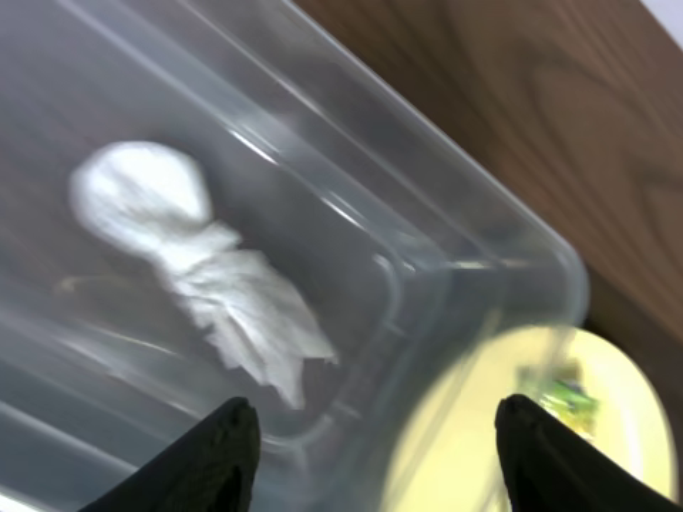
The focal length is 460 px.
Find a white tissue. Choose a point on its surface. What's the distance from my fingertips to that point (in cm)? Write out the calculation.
Where the fingertips would meet: at (368, 420), depth ~ 9.5 cm
White tissue: at (137, 187), depth ~ 18.9 cm
Forward = object depth - fingertip depth = 18.9 - 9.5 = 9.4 cm
Right of the fingertips ~ -9.6 cm
Down from the fingertips ~ -6.2 cm
Distance = sqrt(forward**2 + right**2 + down**2) = sqrt(9.4**2 + (-9.6)**2 + (-6.2)**2) = 14.8 cm
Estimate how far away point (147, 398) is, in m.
0.193
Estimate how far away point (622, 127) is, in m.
0.297
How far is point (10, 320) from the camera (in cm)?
17.6
